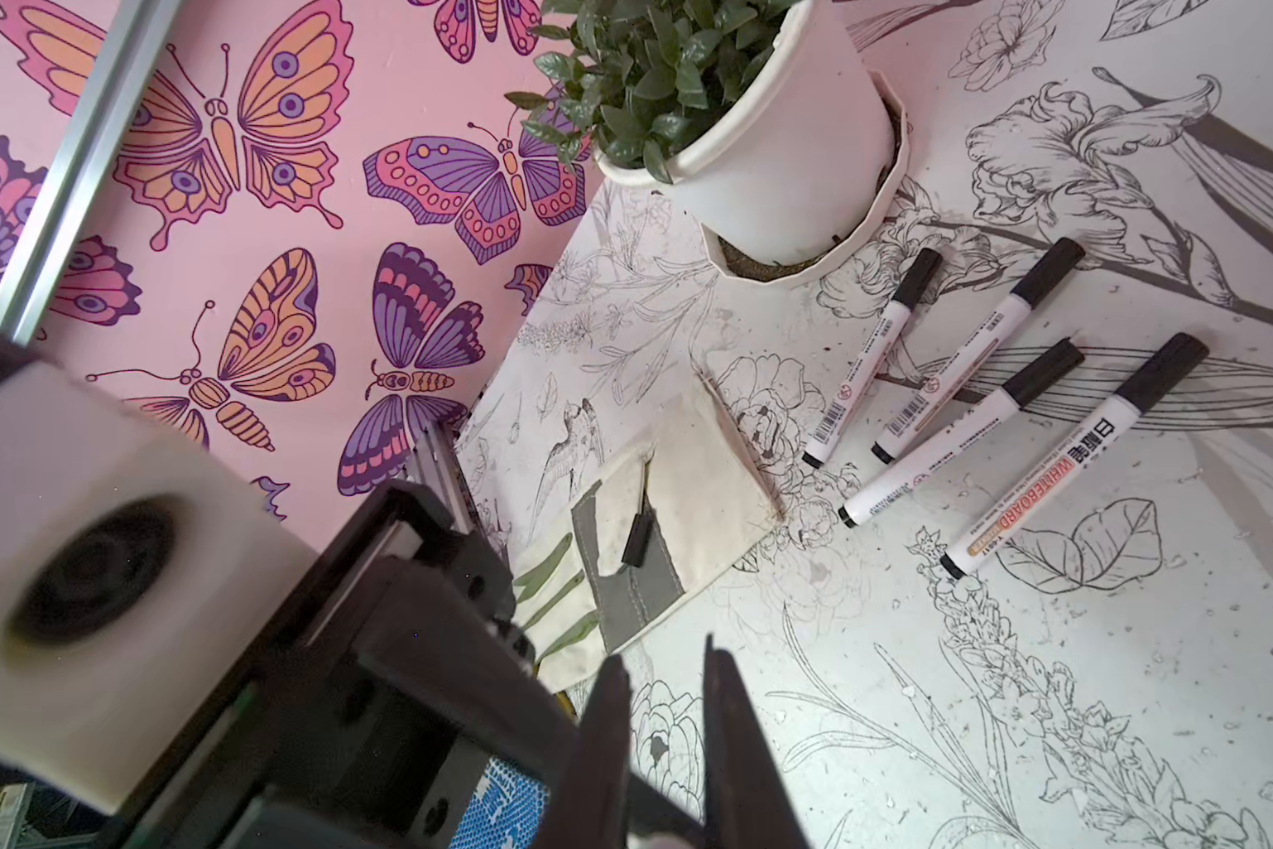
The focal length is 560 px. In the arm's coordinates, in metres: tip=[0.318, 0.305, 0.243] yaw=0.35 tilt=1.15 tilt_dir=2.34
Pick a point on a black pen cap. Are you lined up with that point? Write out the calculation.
Black pen cap: pixel (1060, 358)
Where the gripper would land, going straight down: (1012, 696)
Offset right in the picture ≈ 0.062 m
Offset up in the picture ≈ 0.130 m
Picture right, in the arm's axes = (cos(yaw), sin(yaw)) = (cos(0.35), sin(0.35)) = (0.939, 0.343)
Picture up, in the arm's axes = (-sin(yaw), cos(yaw)) = (-0.343, 0.939)
Move = offset right × picture right + offset up × picture up = 0.062 × (0.939, 0.343) + 0.130 × (-0.343, 0.939) = (0.014, 0.143) m
Goal = tip + move = (0.318, 0.305) + (0.014, 0.143) = (0.332, 0.448) m
Distance to move = √(0.014² + 0.143²) = 0.144 m
Lined up (within 0.02 m)? 0.144 ≥ 0.02, so no
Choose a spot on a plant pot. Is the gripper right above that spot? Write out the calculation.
Plant pot: pixel (779, 176)
Where the gripper would land, going straight down: (1012, 696)
Offset right in the picture ≈ -0.026 m
Offset up in the picture ≈ 0.243 m
Picture right, in the arm's axes = (cos(yaw), sin(yaw)) = (cos(0.35), sin(0.35)) = (0.939, 0.343)
Picture up, in the arm's axes = (-sin(yaw), cos(yaw)) = (-0.343, 0.939)
Move = offset right × picture right + offset up × picture up = -0.026 × (0.939, 0.343) + 0.243 × (-0.343, 0.939) = (-0.108, 0.219) m
Goal = tip + move = (0.318, 0.305) + (-0.108, 0.219) = (0.210, 0.524) m
Distance to move = √((-0.108)² + 0.219²) = 0.244 m
Lined up (within 0.02 m)? 0.244 ≥ 0.02, so no
